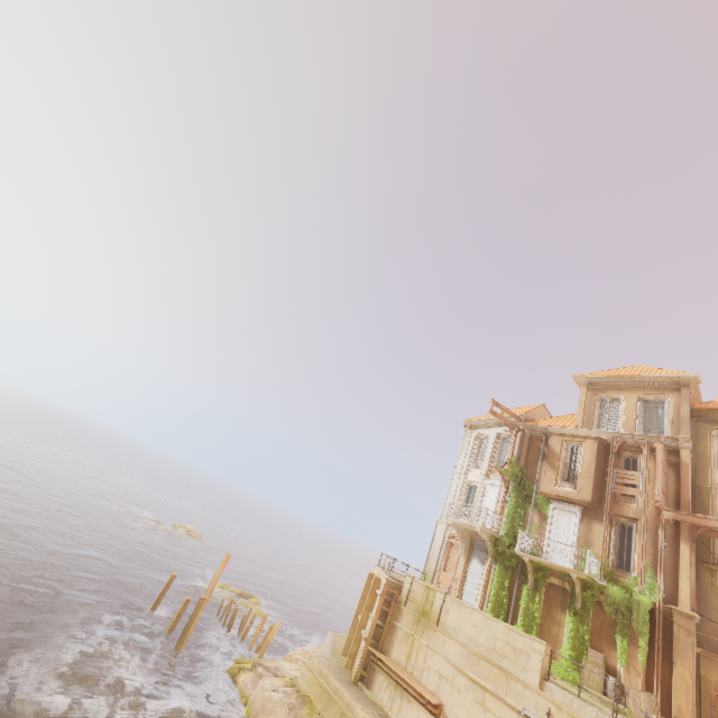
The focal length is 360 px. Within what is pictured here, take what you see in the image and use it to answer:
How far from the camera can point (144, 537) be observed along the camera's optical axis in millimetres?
45281

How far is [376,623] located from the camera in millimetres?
19641

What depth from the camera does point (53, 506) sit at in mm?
41062

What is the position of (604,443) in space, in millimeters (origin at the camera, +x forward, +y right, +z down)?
(21859, 14926, 5157)

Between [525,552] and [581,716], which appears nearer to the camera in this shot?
[581,716]

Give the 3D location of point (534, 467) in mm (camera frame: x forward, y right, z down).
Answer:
(23828, 11653, 7186)

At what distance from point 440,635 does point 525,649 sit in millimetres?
4243

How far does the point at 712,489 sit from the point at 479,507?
1203cm

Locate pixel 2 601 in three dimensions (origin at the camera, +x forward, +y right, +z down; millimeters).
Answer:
(19531, -19379, 13214)

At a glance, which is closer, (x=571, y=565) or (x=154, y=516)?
(x=571, y=565)

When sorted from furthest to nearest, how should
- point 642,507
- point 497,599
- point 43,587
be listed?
point 43,587, point 497,599, point 642,507

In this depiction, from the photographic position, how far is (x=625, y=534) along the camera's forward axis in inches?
761

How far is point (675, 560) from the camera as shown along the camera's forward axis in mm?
17266

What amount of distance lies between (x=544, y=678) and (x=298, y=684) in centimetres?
1277

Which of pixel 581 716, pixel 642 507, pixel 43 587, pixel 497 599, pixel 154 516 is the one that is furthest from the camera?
pixel 154 516

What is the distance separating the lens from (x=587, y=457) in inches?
854

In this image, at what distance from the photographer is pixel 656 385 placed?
2180 cm

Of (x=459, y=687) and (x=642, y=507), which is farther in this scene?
(x=642, y=507)

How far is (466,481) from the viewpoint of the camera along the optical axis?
27.8 meters

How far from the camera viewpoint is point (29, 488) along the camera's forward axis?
4403 centimetres

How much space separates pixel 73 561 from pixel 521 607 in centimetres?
3318

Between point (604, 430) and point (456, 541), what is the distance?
12.3 m

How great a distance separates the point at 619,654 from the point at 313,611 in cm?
4028
